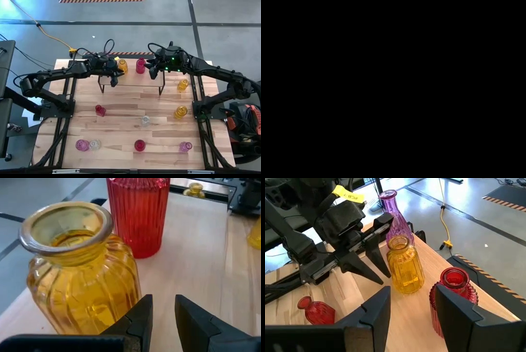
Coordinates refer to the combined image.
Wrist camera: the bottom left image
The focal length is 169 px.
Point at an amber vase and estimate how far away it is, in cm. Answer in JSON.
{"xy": [82, 279], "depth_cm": 7.0}
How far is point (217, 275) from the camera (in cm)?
19.3
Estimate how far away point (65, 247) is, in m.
0.06
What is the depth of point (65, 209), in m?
0.07
